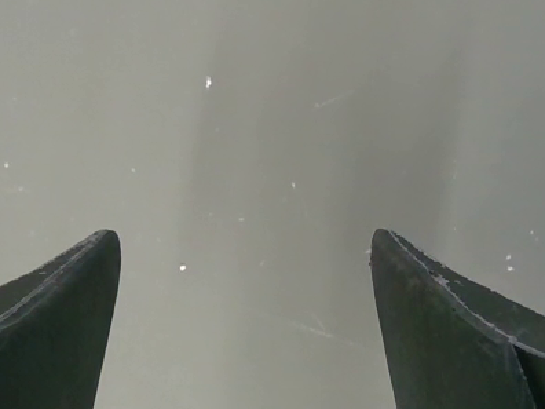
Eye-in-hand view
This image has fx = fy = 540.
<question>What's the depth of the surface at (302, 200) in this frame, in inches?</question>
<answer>11.2 in</answer>
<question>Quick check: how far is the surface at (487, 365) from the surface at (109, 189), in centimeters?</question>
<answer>27.9 cm</answer>
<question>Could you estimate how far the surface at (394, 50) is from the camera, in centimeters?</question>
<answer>26.9 cm</answer>
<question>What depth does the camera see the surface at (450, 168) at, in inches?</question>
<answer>10.2 in</answer>
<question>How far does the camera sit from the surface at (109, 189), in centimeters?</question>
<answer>32.4 cm</answer>
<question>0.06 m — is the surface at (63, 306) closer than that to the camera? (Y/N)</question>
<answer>N</answer>
